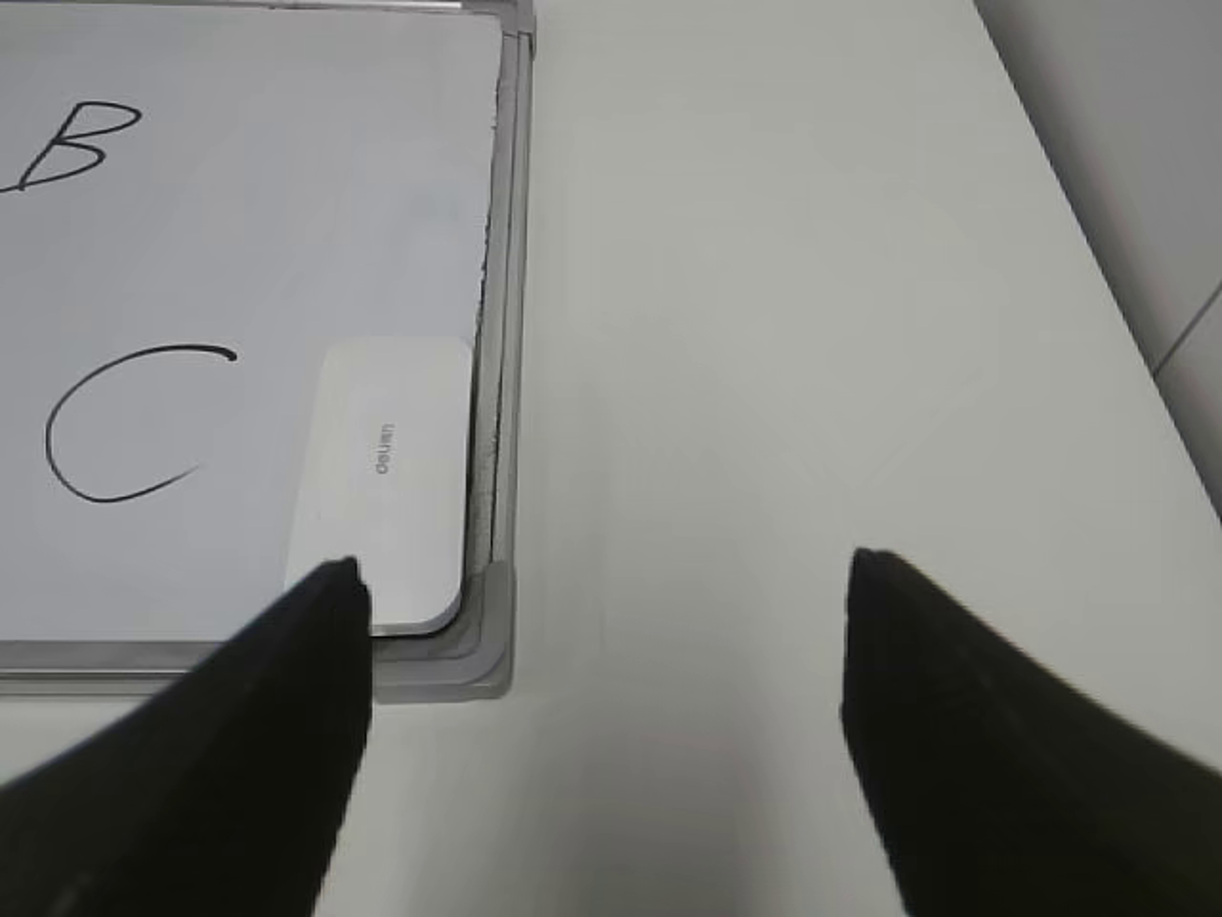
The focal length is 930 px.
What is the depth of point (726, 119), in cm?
56.5
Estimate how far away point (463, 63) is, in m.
0.565
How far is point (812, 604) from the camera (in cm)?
37.3
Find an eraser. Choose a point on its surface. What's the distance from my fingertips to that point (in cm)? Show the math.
Where the fingertips would meet: at (606, 620), depth ≈ 12.1 cm
Eraser: at (384, 478), depth ≈ 34.7 cm
Forward = object depth − fingertip depth = 34.7 − 12.1 = 22.6 cm
Right of the fingertips ≈ -8.4 cm
Down from the fingertips ≈ -0.5 cm
Straight-line distance = √(forward² + right² + down²) = √(22.6² + (-8.4)² + (-0.5)²) = 24.1 cm
